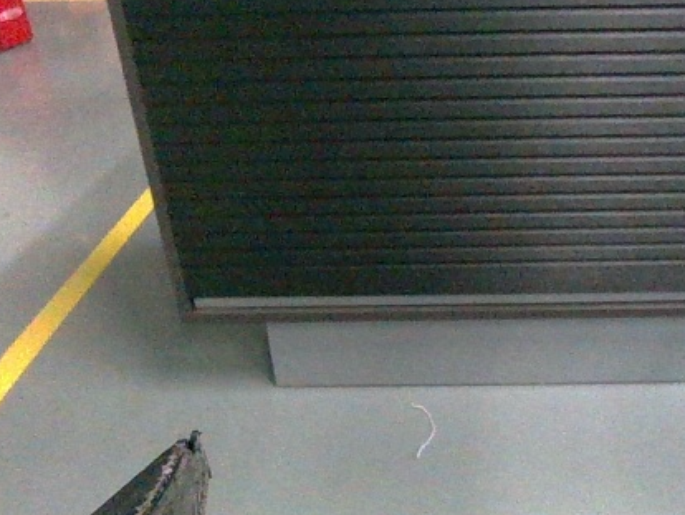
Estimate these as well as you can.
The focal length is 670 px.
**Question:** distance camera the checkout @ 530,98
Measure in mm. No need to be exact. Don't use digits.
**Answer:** Seven hundred thirty-five millimetres

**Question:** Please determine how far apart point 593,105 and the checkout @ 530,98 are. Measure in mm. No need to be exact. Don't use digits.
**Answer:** Seventy-two millimetres

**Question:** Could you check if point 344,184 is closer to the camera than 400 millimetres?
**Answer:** No

